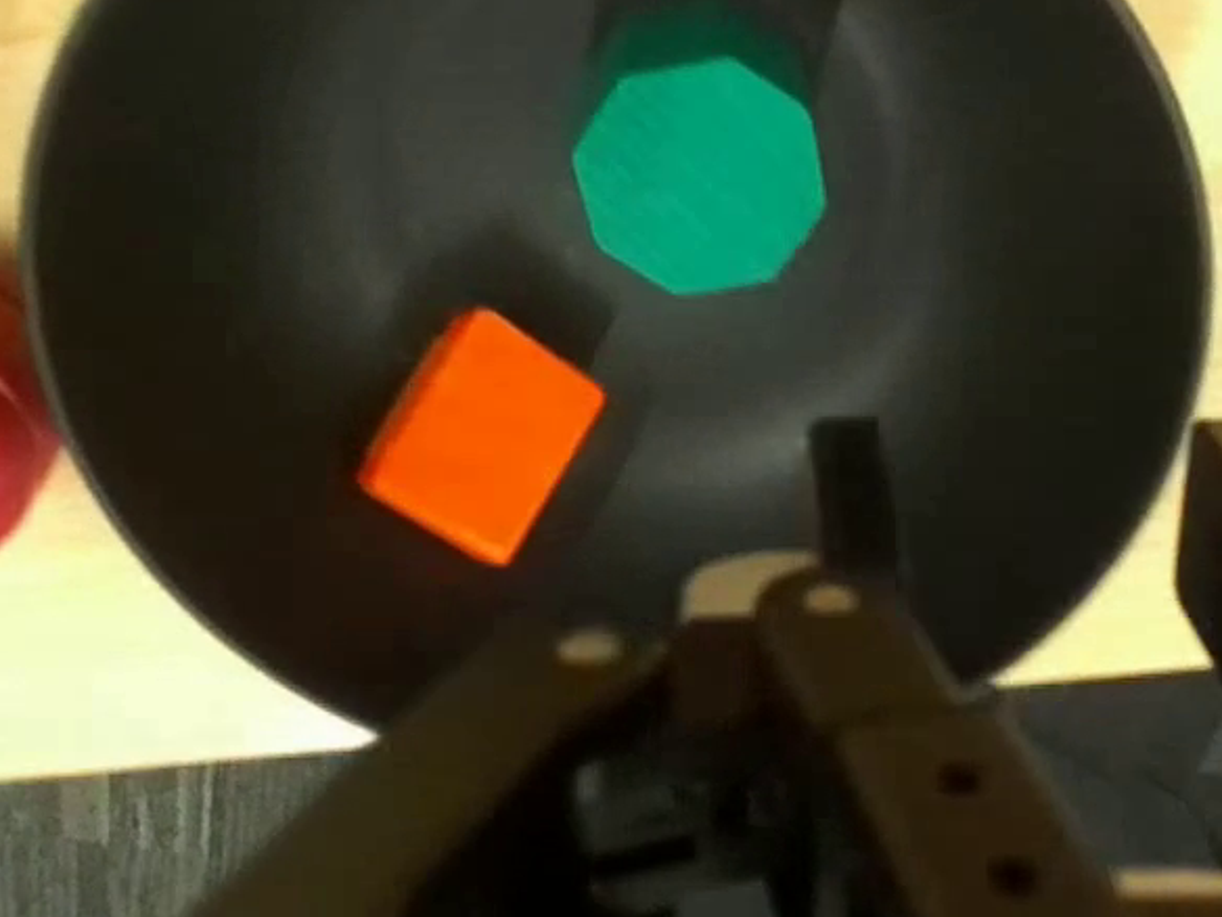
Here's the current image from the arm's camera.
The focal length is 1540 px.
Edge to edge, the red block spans 3.2 centimetres.
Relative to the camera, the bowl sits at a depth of 26.8 centimetres.
